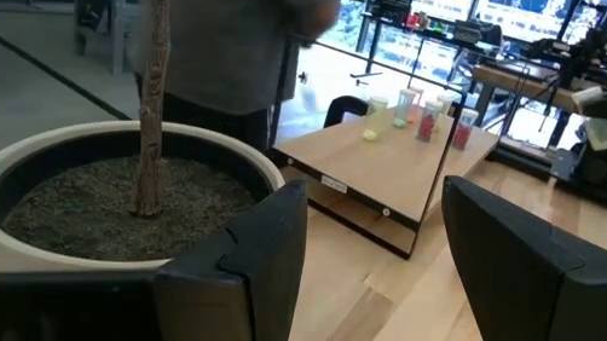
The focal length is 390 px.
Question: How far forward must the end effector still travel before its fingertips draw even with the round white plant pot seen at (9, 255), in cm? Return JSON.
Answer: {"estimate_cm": 1.2}

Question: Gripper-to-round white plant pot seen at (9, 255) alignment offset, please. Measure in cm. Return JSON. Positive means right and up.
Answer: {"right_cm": -12.2, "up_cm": -3.1}

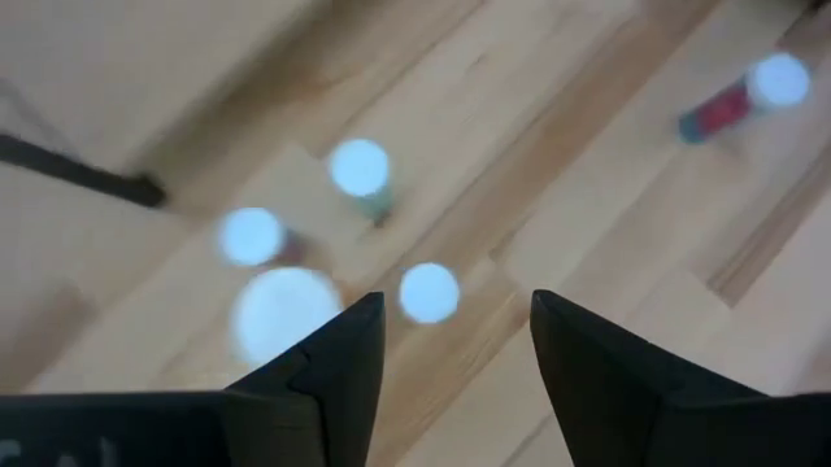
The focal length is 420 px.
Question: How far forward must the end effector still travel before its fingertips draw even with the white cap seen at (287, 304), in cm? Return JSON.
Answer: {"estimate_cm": 5.7}

